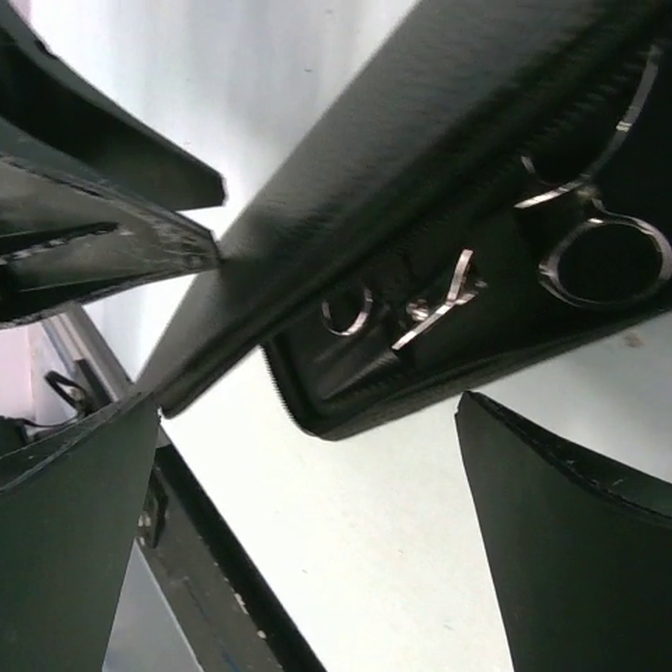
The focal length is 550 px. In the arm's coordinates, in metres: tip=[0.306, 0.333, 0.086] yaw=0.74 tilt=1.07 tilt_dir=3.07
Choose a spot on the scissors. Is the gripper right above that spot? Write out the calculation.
Scissors: pixel (452, 287)
Where the gripper would land: (443, 367)
Offset right in the image: about 0.002 m
Offset up in the image: about 0.027 m
Image right, in the arm's axes = (cos(yaw), sin(yaw)) = (cos(0.74), sin(0.74)) = (0.738, 0.674)
Image up, in the arm's axes = (-sin(yaw), cos(yaw)) = (-0.674, 0.738)
Move = offset right * image right + offset up * image up = 0.002 * (0.738, 0.674) + 0.027 * (-0.674, 0.738) = (-0.017, 0.021) m
Target = tip + move = (0.306, 0.333) + (-0.017, 0.021) = (0.289, 0.354) m
Distance to move = sqrt((-0.017)^2 + 0.021^2) = 0.027 m
Lined up (within 0.02 m)? 0.027 >= 0.02, so no
